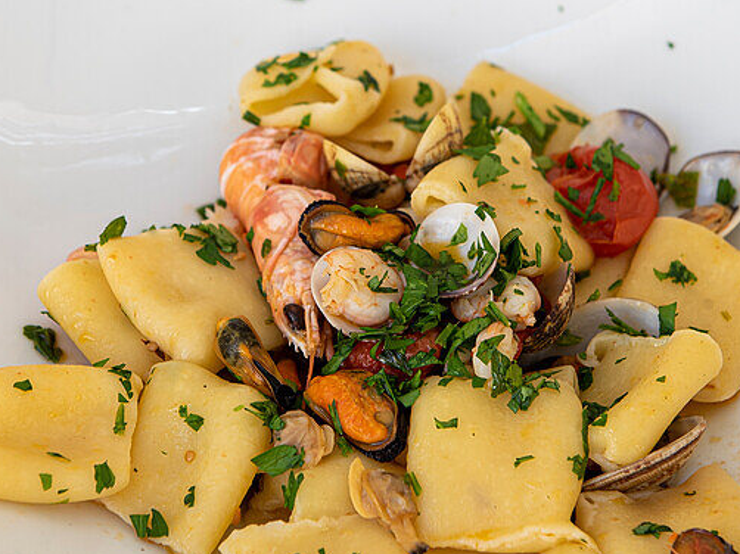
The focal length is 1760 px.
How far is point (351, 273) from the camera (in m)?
0.424
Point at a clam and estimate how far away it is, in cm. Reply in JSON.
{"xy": [599, 323], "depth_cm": 45.0}
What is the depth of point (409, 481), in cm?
40.9
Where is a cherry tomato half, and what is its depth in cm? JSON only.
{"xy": [603, 199], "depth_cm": 46.3}
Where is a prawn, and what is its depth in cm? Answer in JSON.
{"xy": [274, 218], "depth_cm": 45.2}
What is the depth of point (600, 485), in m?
0.413
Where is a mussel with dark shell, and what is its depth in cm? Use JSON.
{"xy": [252, 361], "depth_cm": 43.0}
